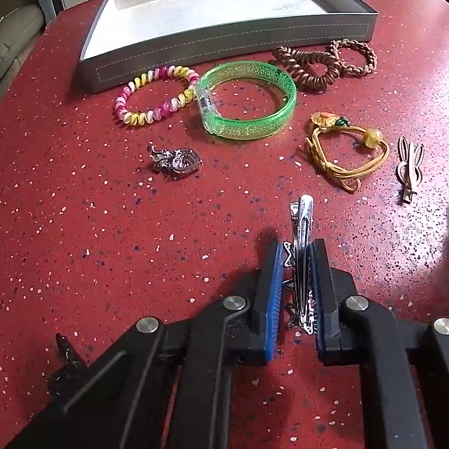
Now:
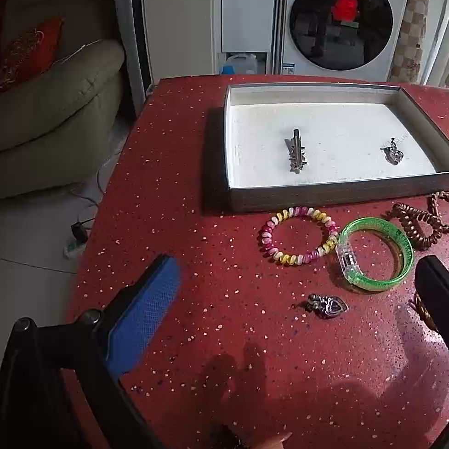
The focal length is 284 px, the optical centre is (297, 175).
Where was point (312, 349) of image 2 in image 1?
[157, 221]
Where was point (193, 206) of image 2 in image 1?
[61, 99]
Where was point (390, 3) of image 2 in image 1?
out of view
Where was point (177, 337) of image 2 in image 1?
[29, 232]
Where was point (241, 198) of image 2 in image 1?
[95, 70]
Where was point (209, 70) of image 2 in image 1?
hidden
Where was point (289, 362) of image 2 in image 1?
[129, 241]
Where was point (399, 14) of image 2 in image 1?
out of view
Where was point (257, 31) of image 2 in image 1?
out of view
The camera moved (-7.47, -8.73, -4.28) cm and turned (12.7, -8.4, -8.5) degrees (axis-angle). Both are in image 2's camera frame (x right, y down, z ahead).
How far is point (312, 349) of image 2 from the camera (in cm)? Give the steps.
In image 1: (157, 221)
Lens distortion: too large to triangulate
Depth by eye ≈ 19.1 cm
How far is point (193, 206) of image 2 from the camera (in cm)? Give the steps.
In image 1: (61, 99)
Lens distortion: too large to triangulate
Depth by eye ≈ 28.2 cm
